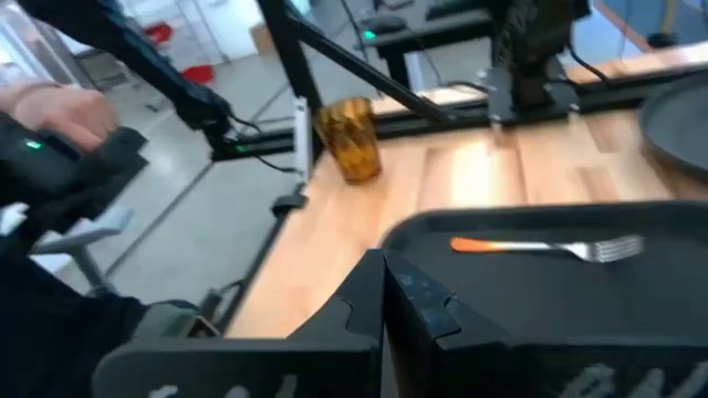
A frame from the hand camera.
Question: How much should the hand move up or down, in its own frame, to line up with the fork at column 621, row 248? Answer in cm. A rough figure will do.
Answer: 11 cm down

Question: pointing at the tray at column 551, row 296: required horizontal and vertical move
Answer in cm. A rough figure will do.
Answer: 18 cm to the right; 15 cm down

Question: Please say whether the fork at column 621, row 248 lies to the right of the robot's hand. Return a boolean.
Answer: True

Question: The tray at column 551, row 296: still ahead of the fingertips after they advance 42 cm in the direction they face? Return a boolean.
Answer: False

